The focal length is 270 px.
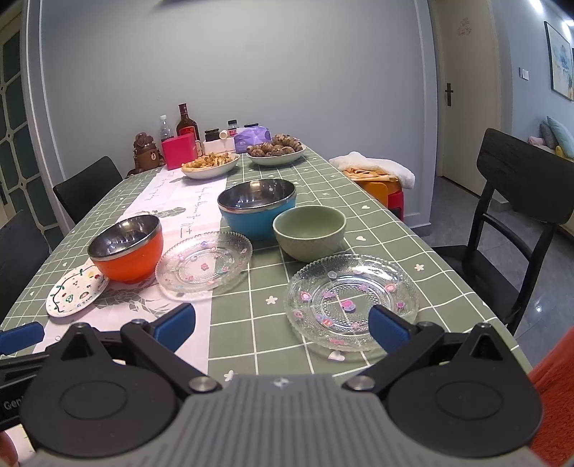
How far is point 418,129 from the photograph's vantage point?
132.2cm

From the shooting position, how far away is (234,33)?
94.1cm

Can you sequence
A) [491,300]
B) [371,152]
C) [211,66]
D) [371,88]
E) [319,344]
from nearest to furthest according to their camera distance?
[319,344] < [491,300] < [211,66] < [371,88] < [371,152]

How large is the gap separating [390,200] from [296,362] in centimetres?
103.2

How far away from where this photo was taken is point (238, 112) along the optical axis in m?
1.142

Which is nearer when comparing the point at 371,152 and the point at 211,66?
the point at 211,66

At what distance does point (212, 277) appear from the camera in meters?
0.364

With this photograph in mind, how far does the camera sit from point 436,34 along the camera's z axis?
1754 millimetres

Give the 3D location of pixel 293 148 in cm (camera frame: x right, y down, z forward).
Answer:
(3.2, -28.2, 78.1)

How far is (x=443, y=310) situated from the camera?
258mm

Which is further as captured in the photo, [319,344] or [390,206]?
[390,206]

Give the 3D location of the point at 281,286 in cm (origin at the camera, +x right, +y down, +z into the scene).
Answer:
(-0.2, 5.5, 33.6)

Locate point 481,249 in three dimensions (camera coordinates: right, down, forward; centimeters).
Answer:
(132.7, 5.0, 144.8)

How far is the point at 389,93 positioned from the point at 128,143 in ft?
4.475

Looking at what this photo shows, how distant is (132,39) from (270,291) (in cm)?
132.8

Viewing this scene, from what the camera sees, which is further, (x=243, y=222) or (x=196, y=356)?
(x=243, y=222)

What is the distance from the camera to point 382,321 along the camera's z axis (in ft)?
0.370

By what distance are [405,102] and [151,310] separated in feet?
4.989

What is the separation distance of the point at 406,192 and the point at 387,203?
55.9cm

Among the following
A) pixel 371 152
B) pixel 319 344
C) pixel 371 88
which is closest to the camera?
pixel 319 344

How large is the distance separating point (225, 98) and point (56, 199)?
3.645 feet

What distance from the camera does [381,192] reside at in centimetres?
106.2

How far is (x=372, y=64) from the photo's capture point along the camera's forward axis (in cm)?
110.7
